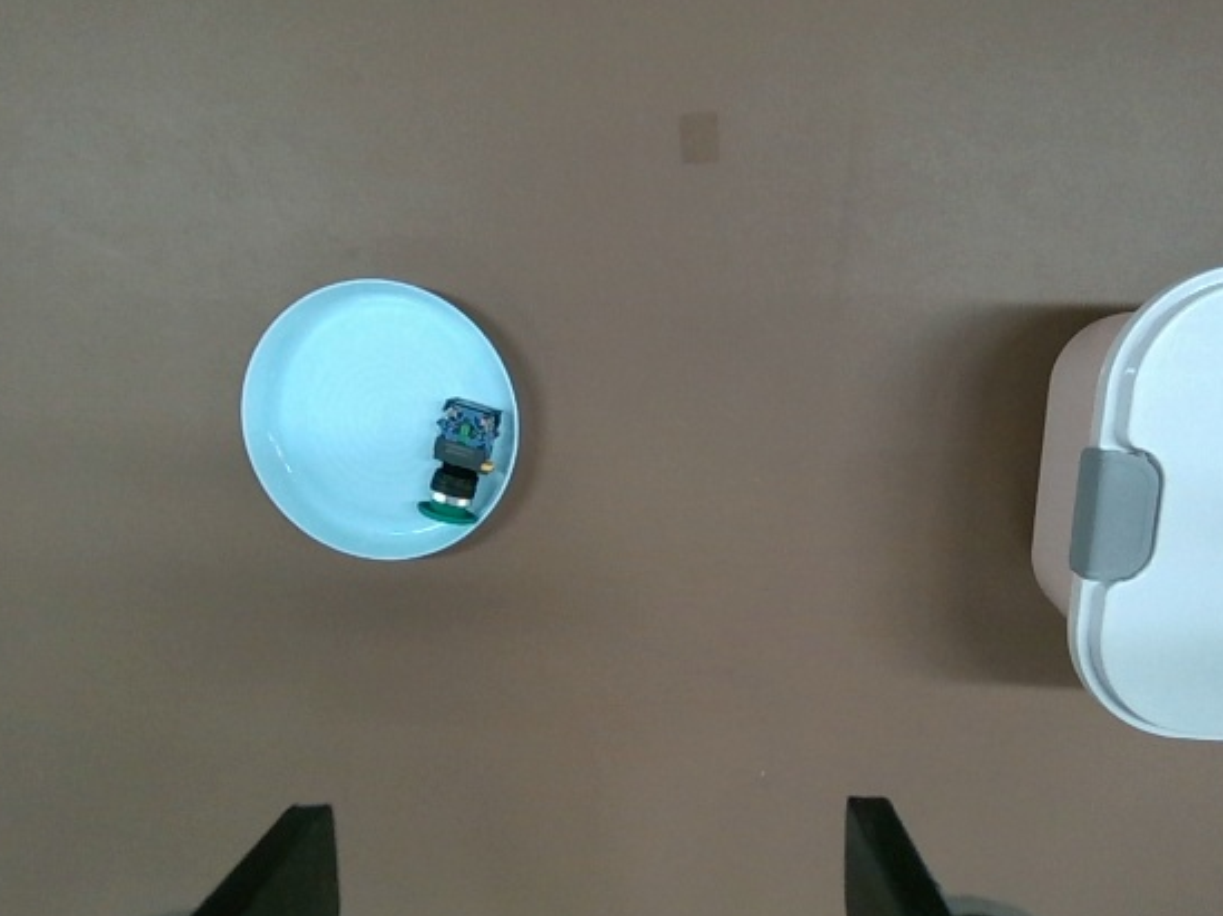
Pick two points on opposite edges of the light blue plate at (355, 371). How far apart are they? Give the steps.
True size ≈ 18.4 cm
Edges: (285, 514), (474, 325)
Size in the image = √((474 - 285)² + (514 - 325)²) = 267 px
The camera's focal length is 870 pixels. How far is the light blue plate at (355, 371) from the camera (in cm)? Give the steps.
Distance from the camera = focal length · true size / size in the image = 870 · 18.4 / 267 = 60.0 cm
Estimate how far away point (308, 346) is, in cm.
57.2
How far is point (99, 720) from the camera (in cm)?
64.0
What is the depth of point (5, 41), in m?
0.546
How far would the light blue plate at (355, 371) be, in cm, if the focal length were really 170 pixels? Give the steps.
Distance from the camera = focal length · true size / size in the image = 170 · 18.4 / 267 = 11.7 cm
